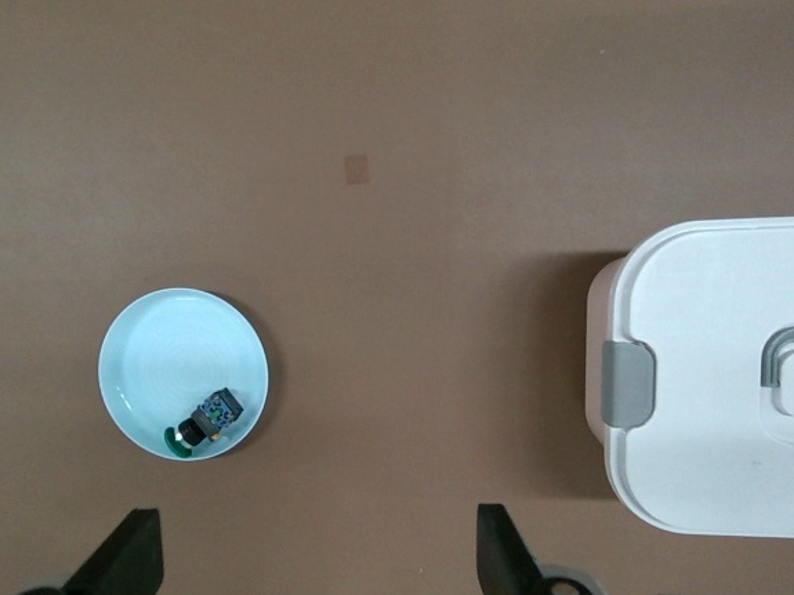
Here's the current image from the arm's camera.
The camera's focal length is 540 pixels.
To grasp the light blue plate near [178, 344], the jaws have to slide left.
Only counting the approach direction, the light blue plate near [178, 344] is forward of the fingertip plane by 411 millimetres.
